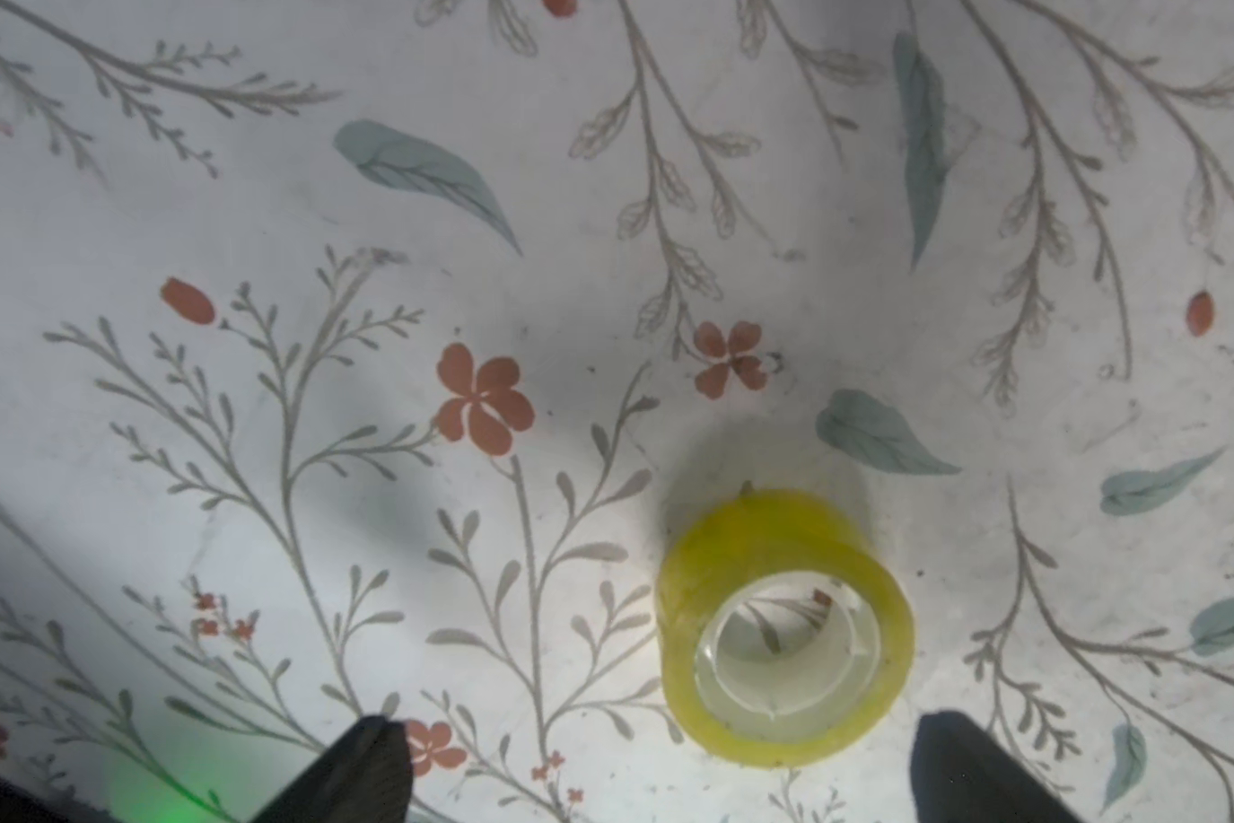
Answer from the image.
Question: Compute the depth of the yellow roll at (776,711) in camera coordinates. Roughly is fine.
Answer: Estimated at 118 mm.

Question: Measure the width of the yellow roll at (776,711) from the image. Roughly is fine.
Answer: The yellow roll at (776,711): about 45 mm.

